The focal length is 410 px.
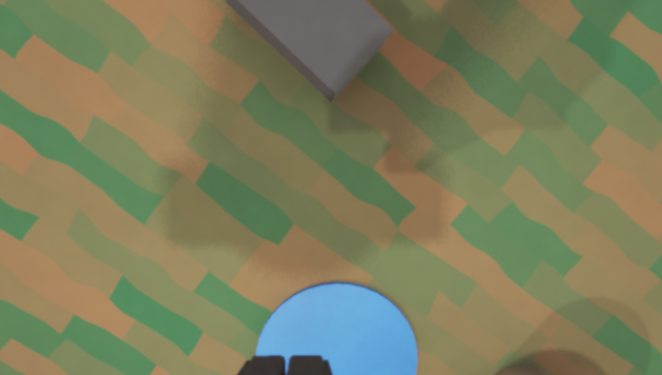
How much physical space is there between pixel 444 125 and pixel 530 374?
151mm

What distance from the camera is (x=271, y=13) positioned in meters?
0.182

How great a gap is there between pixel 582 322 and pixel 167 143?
26.5 cm

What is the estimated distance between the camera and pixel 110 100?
0.724ft

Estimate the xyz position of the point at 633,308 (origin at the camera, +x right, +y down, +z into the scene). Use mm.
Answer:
(182, 73, 246)

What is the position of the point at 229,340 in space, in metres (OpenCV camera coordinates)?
(-0.061, 0.091, 0.237)

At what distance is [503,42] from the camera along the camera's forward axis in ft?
0.745

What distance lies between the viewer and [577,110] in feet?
0.763

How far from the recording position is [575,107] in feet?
0.762

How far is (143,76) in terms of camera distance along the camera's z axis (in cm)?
22.0

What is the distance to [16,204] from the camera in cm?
22.4

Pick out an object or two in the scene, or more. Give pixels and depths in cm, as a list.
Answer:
- coaster (349, 340): 23.6 cm
- block (304, 14): 18.3 cm

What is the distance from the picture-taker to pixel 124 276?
0.756 ft
